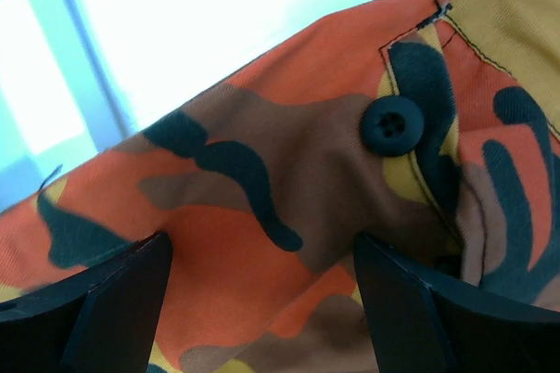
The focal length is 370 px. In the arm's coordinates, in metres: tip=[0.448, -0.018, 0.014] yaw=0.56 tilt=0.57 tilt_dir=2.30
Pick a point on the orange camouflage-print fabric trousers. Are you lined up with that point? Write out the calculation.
Orange camouflage-print fabric trousers: at (261, 182)
Going straight down, the gripper lands at: (260, 241)
Offset right in the picture ≈ 0.002 m
Offset up in the picture ≈ 0.027 m
Picture right, in the arm's axes = (cos(yaw), sin(yaw)) = (cos(0.56), sin(0.56)) = (0.847, 0.531)
Picture up, in the arm's axes = (-sin(yaw), cos(yaw)) = (-0.531, 0.847)
Move = offset right * picture right + offset up * picture up = 0.002 * (0.847, 0.531) + 0.027 * (-0.531, 0.847) = (-0.013, 0.024) m
New position = tip + move = (0.448, -0.018) + (-0.013, 0.024) = (0.435, 0.006) m
Length of the move = sqrt((-0.013)^2 + 0.024^2) = 0.027 m
Lined up (within 0.02 m)? 0.027 >= 0.02, so no
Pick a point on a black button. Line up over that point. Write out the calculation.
Black button: at (391, 122)
Going straight down, the gripper lands at: (260, 241)
Offset right in the picture ≈ 0.045 m
Offset up in the picture ≈ 0.050 m
Picture right, in the arm's axes = (cos(yaw), sin(yaw)) = (cos(0.56), sin(0.56)) = (0.847, 0.531)
Picture up, in the arm's axes = (-sin(yaw), cos(yaw)) = (-0.531, 0.847)
Move = offset right * picture right + offset up * picture up = 0.045 * (0.847, 0.531) + 0.050 * (-0.531, 0.847) = (0.012, 0.066) m
New position = tip + move = (0.448, -0.018) + (0.012, 0.066) = (0.460, 0.048) m
Length of the move = sqrt(0.012^2 + 0.066^2) = 0.067 m
Already lined up (within 0.02 m)? 0.067 >= 0.02, so no
